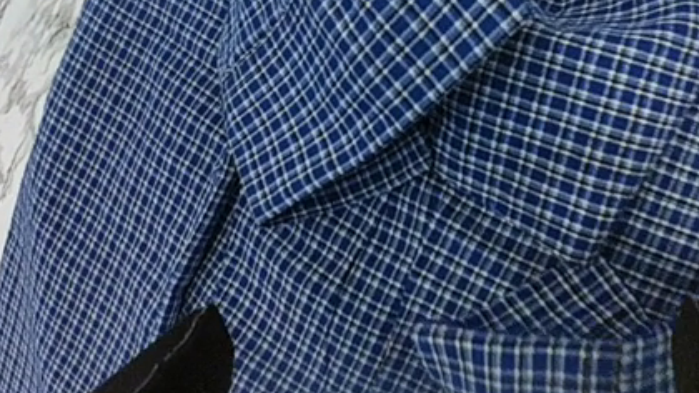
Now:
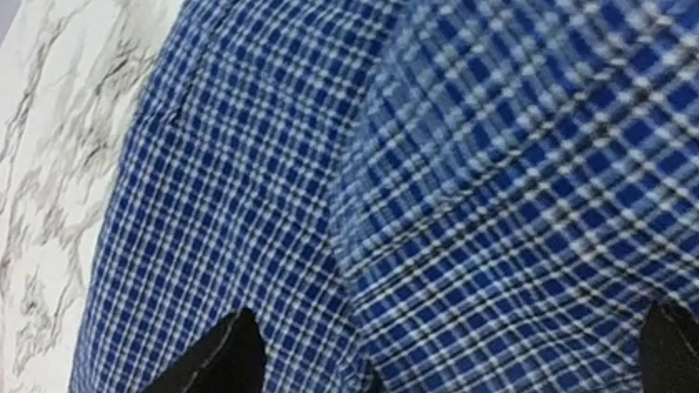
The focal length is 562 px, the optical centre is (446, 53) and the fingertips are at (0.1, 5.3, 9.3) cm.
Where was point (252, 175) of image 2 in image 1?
[171, 26]
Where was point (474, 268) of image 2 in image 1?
[295, 64]
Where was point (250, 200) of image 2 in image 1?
[168, 44]
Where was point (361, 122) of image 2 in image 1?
out of view
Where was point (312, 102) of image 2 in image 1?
out of view
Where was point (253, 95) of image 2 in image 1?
out of view
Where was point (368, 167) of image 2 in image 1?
out of view
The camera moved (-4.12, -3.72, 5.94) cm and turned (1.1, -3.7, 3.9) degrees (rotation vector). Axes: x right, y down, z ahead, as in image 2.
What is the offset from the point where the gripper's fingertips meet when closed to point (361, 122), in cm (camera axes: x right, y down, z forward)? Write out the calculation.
Same point in image 1: out of view, so can't triangulate
Depth: about 13.0 cm
Right of the camera = (x - centre x) * depth / focal length = (361 - 446) * 13.0 / 562 = -2.0 cm
Down from the camera = (y - centre y) * depth / focal length = (122 - 53) * 13.0 / 562 = 1.6 cm
From the fingertips = (right, down, depth) - fingertips = (-2.0, 1.6, 13.0) - (0.1, 5.3, 9.3) = (-2.1, -3.7, 3.7) cm
Is that point where the fingertips would close? no
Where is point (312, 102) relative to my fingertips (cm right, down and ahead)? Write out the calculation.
Same point in image 1: out of view, so can't triangulate
Depth: about 15.5 cm
Right of the camera = (x - centre x) * depth / focal length = (312 - 446) * 15.5 / 562 = -3.7 cm
Down from the camera = (y - centre y) * depth / focal length = (102 - 53) * 15.5 / 562 = 1.4 cm
From the fingertips = (right, down, depth) - fingertips = (-3.7, 1.4, 15.5) - (0.1, 5.3, 9.3) = (-3.8, -3.9, 6.2) cm
Is that point where the fingertips would close? no
